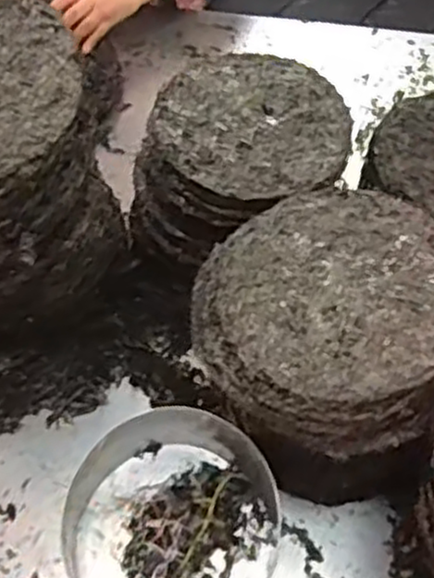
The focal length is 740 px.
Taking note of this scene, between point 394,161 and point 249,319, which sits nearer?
point 249,319

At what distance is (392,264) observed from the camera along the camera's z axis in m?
0.618

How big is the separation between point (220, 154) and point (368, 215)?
168 mm

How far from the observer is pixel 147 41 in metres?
1.095

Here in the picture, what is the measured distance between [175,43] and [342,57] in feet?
0.853

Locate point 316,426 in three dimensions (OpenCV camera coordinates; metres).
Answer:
(0.073, 0.099, 0.568)

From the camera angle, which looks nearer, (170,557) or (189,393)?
(170,557)

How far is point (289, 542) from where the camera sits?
731 millimetres

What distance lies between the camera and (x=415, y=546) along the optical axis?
0.730 meters

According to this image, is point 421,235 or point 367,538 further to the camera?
point 367,538

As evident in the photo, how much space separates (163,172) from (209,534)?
343 millimetres

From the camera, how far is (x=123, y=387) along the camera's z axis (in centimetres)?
79.8

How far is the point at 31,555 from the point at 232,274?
327mm

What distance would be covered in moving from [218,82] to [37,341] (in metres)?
0.335

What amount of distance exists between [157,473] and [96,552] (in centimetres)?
8.9

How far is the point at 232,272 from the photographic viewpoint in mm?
623

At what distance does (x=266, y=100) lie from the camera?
30.13 inches

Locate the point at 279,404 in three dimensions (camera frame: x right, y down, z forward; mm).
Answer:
(46, 84, 570)

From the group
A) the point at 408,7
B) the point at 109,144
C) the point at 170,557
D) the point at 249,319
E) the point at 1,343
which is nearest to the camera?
the point at 249,319

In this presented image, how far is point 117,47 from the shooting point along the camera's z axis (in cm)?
106.7

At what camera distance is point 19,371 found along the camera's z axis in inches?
30.90

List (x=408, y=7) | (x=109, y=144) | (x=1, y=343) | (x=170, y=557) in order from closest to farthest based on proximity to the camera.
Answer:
(x=170, y=557) → (x=1, y=343) → (x=109, y=144) → (x=408, y=7)

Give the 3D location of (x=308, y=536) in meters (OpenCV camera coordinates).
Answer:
(0.086, 0.227, 0.734)
